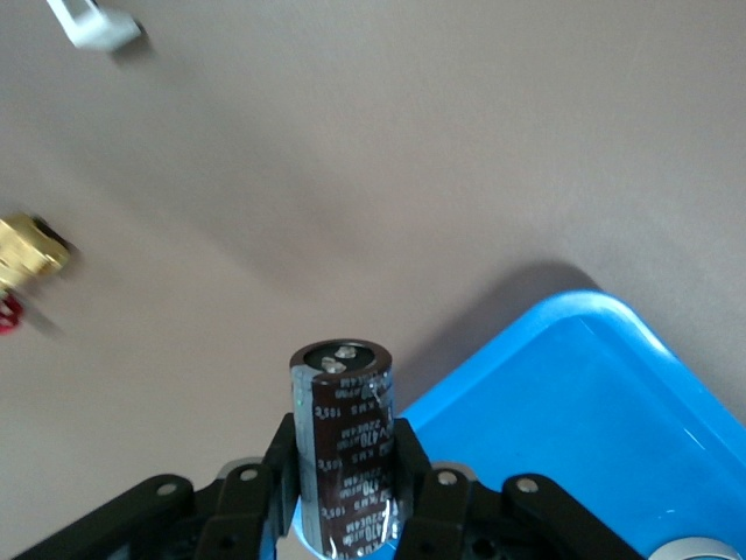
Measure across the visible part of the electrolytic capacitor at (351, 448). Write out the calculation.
Actual span ≈ 2.8 cm
Endpoints: (297, 451), (393, 447)
Span in the image = √((393 - 297)² + (451 - 447)²) = 96 px
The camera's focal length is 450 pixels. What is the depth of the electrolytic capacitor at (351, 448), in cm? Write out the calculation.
Distance from the camera = focal length × actual span / span in the image = 450 × 2.8 / 96 = 13.1 cm
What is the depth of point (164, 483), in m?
0.11
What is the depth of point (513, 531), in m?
0.10
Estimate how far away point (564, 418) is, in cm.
28.8
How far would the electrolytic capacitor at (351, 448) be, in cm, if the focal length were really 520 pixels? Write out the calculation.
Distance from the camera = focal length × actual span / span in the image = 520 × 2.8 / 96 = 15.2 cm
